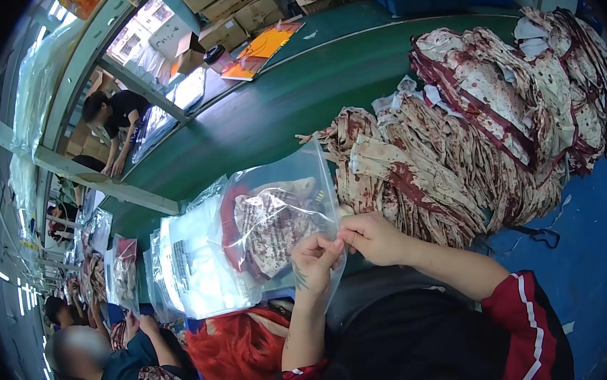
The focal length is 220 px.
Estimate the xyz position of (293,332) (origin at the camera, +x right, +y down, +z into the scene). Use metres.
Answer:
(-0.020, 0.256, 0.343)

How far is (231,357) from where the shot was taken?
414mm

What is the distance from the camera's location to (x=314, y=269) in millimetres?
311

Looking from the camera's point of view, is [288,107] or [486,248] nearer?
[288,107]

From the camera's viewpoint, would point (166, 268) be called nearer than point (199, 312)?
No

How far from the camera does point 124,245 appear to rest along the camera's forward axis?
2.363 ft

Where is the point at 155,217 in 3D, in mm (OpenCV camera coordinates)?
(-615, 102, 765)

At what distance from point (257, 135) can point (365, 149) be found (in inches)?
14.76

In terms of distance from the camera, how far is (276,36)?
0.829 meters

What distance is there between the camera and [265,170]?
49.6 centimetres

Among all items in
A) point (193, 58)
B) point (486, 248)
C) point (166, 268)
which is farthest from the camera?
point (193, 58)

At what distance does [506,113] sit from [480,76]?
0.086m

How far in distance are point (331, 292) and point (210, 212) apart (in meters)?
0.410

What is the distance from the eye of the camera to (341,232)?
0.332 metres

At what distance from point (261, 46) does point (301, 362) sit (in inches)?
44.24

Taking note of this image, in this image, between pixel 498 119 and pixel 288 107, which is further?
pixel 288 107

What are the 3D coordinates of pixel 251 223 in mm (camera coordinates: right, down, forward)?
(-111, 70, 456)

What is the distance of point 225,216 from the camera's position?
50.4cm

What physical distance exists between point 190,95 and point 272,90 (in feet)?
1.590

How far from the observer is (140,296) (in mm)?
682

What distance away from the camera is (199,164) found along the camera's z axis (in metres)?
0.727

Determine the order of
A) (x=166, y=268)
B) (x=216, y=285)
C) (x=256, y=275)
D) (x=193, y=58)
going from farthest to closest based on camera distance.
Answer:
1. (x=193, y=58)
2. (x=166, y=268)
3. (x=216, y=285)
4. (x=256, y=275)

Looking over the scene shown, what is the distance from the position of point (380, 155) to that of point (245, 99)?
56.1 centimetres
